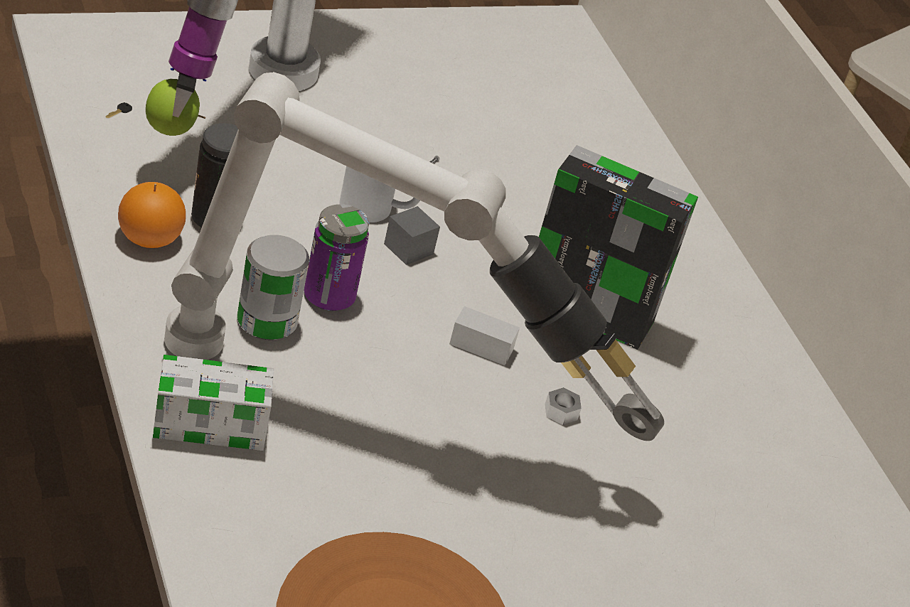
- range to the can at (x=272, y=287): 2.1m
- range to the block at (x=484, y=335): 2.2m
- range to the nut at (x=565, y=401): 2.2m
